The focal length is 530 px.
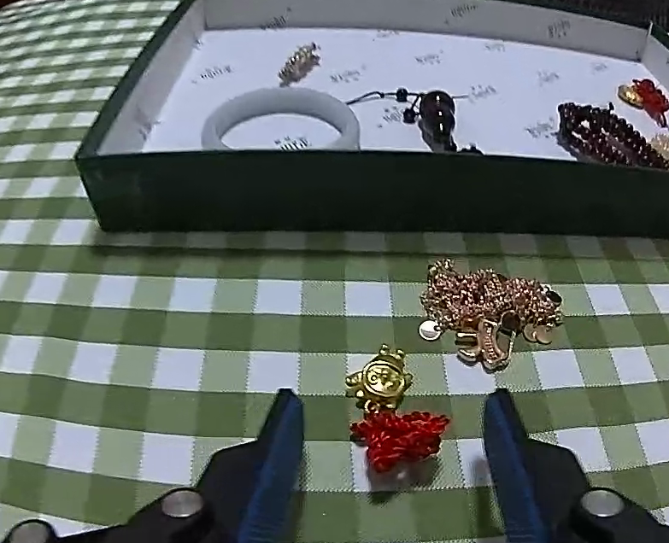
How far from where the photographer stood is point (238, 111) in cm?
23.6

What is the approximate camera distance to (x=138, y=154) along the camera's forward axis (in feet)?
0.527

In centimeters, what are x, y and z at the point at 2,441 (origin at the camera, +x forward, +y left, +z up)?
(12.8, 10.0, -4.9)

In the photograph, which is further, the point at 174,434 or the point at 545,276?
the point at 545,276

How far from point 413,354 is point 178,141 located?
147 millimetres

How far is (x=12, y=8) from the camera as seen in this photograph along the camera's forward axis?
0.480m

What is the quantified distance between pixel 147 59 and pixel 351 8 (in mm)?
153

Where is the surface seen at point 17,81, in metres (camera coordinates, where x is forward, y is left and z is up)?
(0.286, 0.213, 0.123)

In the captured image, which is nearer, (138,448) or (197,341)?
(138,448)

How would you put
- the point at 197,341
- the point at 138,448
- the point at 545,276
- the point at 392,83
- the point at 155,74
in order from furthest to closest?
the point at 392,83
the point at 155,74
the point at 545,276
the point at 197,341
the point at 138,448

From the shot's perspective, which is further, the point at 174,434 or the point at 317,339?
the point at 317,339

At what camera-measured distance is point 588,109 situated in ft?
0.755

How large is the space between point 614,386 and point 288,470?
10.5 centimetres

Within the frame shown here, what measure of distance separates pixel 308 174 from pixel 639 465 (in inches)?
5.38

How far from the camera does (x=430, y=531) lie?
0.117 metres

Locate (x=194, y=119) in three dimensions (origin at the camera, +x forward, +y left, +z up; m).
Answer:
(0.241, 0.069, 0.073)

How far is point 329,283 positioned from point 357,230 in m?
0.027

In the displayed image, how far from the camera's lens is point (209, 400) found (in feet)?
0.467

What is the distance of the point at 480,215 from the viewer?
0.605 feet

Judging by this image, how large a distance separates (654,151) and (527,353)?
14.6cm

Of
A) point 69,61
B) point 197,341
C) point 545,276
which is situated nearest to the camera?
point 197,341

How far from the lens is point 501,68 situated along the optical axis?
0.293m

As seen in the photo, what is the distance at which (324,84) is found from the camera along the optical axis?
0.873ft
